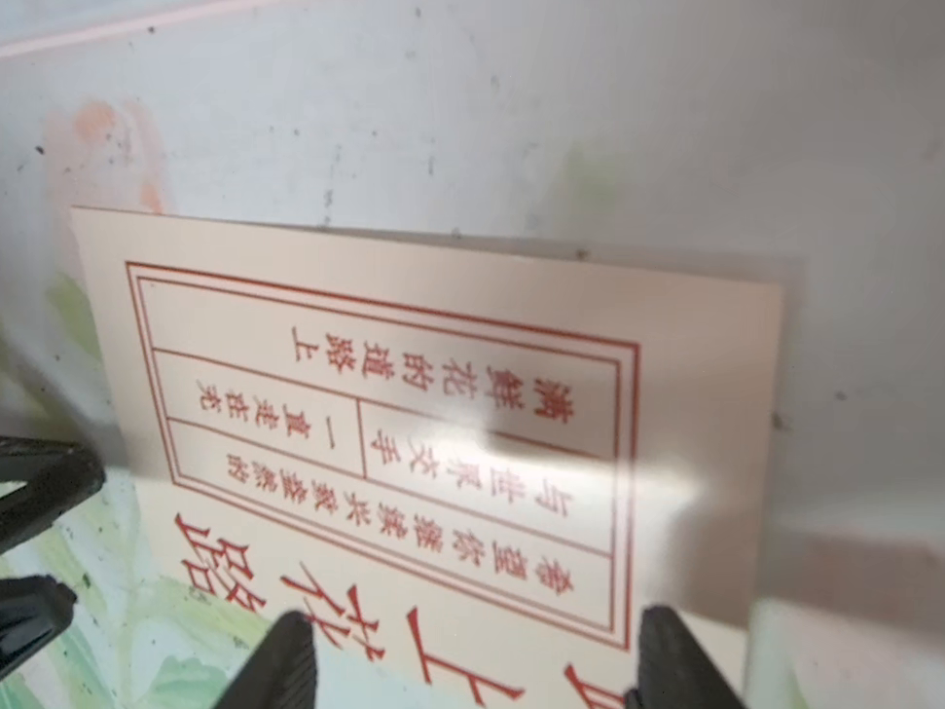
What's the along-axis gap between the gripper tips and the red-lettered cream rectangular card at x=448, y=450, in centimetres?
3.1 centimetres
